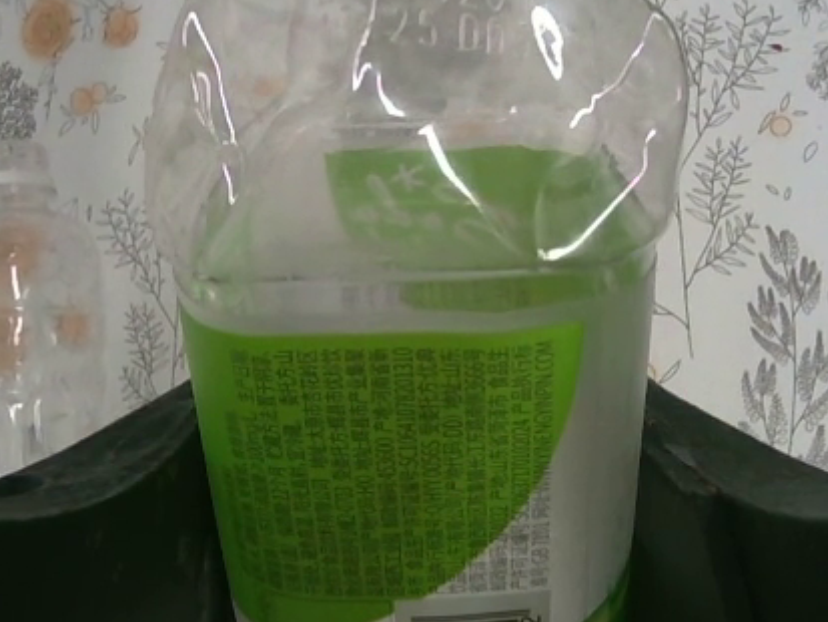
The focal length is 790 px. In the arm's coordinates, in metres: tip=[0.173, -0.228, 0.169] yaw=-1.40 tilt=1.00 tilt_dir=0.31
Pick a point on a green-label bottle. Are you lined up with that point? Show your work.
Green-label bottle: at (411, 522)
Where the gripper would land if lowered straight down: (430, 341)
Gap right in the image: about 0.014 m (as if seen from straight overhead; perspective puts the point's pixel left of the landing spot)
Gap up in the image: about -0.018 m
Image right, in the arm's axes = (cos(yaw), sin(yaw)) = (cos(-1.40), sin(-1.40)) = (0.170, -0.985)
Image up, in the arm's axes = (-sin(yaw), cos(yaw)) = (0.985, 0.170)
Move = gap right * image right + gap up * image up = 0.014 * (0.170, -0.985) + (-0.018) * (0.985, 0.170) = (-0.015, -0.017) m
New position = tip + move = (0.173, -0.228) + (-0.015, -0.017) = (0.158, -0.245) m
Distance to move = sqrt((-0.015)^2 + (-0.017)^2) = 0.023 m
Lined up (within 0.02 m)? 0.023 >= 0.02, so no
